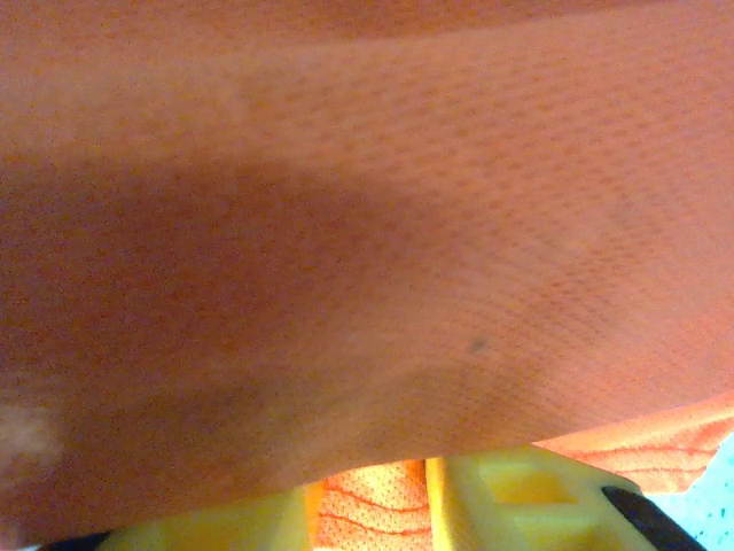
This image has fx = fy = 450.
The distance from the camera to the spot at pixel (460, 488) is 63 mm.
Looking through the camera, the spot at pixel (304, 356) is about 59 mm away.
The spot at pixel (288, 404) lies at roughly 60 mm from the camera.
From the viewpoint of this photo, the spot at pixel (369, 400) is 64 mm away.
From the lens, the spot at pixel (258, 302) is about 55 mm away.
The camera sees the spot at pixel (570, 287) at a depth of 63 mm.
